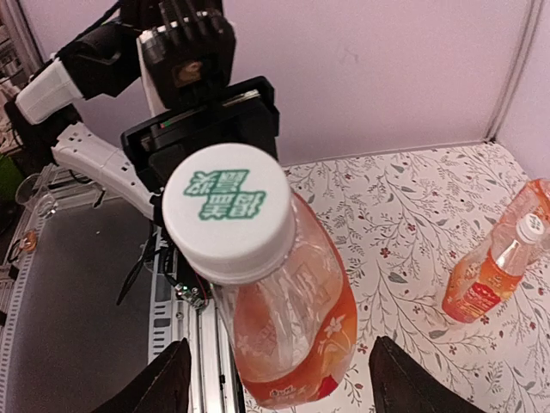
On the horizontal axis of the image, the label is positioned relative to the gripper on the left.
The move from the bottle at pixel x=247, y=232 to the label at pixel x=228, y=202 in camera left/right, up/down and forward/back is 0.4cm to the left, 0.6cm up and 0.4cm forward.
